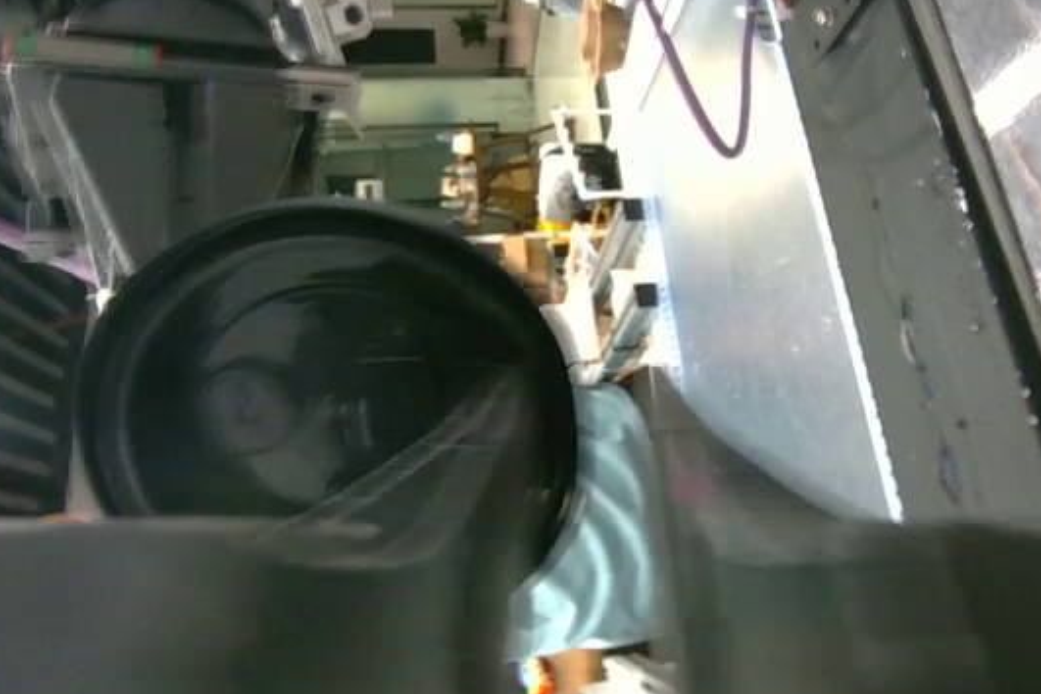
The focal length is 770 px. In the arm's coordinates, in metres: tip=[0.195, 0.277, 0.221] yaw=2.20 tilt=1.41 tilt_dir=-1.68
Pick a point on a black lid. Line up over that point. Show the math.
Black lid: at (298, 340)
Spot straight below the gripper: (588, 381)
Gap right in the image ≈ -0.015 m
Gap up in the image ≈ 0.008 m
Image right, in the arm's axes = (cos(yaw), sin(yaw)) = (cos(2.20), sin(2.20)) = (-0.589, 0.808)
Image up, in the arm's axes = (-sin(yaw), cos(yaw)) = (-0.808, -0.589)
Move = gap right × image right + gap up × image up = -0.015 × (-0.589, 0.808) + 0.008 × (-0.808, -0.589) = (0.002, -0.017) m
New position = tip + move = (0.195, 0.277) + (0.002, -0.017) = (0.197, 0.260) m
Distance to move = √(0.002² + (-0.017)²) = 0.017 m
Lined up before moving (within 0.02 m)? 0.017 < 0.02, so yes
